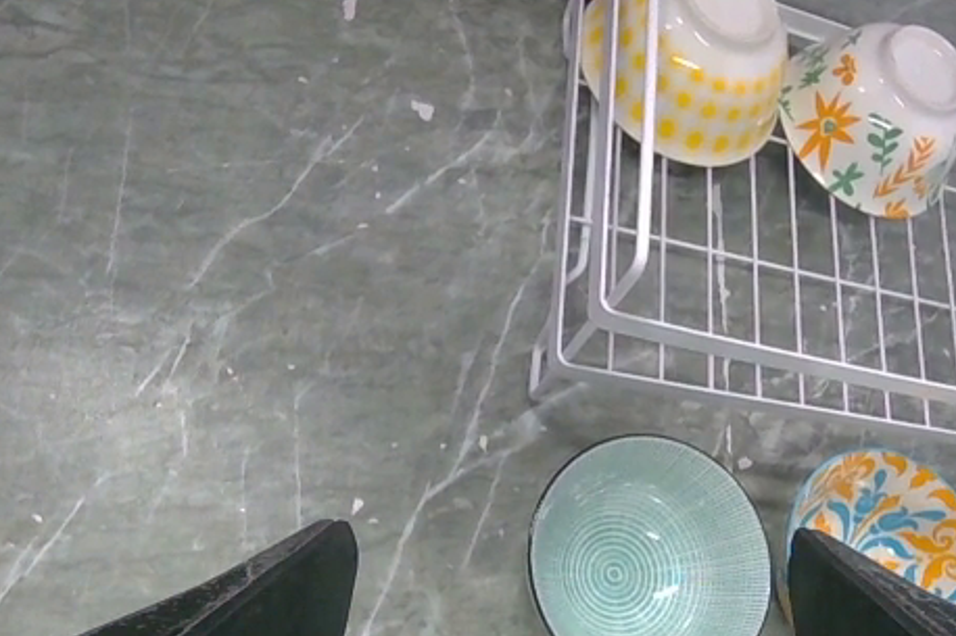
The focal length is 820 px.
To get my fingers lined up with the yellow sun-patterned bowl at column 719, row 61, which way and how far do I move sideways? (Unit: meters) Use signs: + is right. +0.064
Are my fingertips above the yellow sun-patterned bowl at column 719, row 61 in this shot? no
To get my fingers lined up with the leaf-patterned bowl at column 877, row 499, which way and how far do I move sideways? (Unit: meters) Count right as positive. +0.157
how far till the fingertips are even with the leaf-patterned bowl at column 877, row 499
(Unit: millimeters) 177
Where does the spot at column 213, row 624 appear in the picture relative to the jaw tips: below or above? below
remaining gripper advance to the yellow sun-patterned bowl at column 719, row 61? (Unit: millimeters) 319
